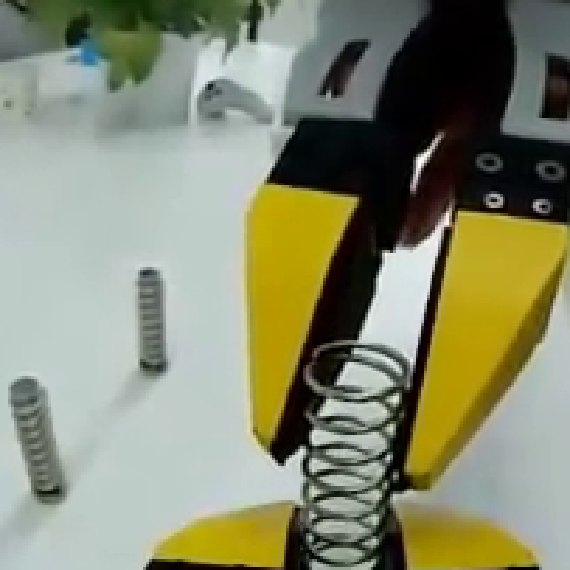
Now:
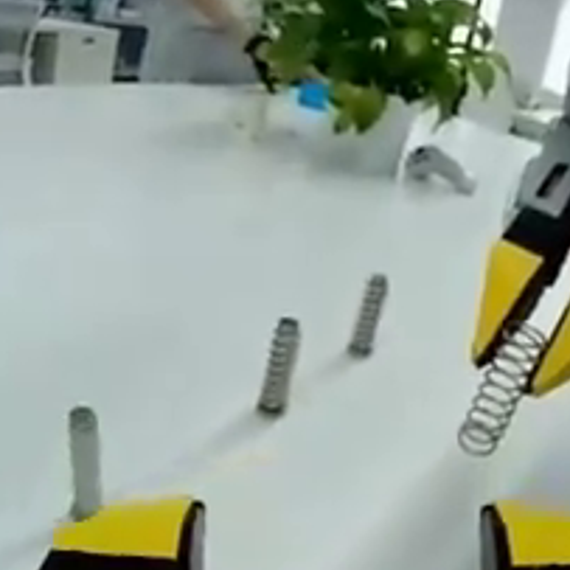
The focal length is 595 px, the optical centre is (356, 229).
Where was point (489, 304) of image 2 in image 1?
moved
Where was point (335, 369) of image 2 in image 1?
[130, 399]
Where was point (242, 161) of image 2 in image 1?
[14, 143]
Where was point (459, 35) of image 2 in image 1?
out of view
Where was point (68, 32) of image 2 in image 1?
out of view
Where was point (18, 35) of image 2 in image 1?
out of view
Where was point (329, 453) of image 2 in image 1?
[133, 536]
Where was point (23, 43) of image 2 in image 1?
out of view
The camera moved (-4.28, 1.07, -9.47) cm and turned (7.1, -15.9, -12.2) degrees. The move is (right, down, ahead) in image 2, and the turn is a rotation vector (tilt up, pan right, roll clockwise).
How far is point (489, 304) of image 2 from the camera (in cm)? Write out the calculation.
Match in image 1: it moved, so can't triangulate
Depth ≈ 20.5 cm
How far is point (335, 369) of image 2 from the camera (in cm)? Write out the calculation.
Match in image 1: (130, 399)
Lens distortion: too large to triangulate
Depth ≈ 37.3 cm
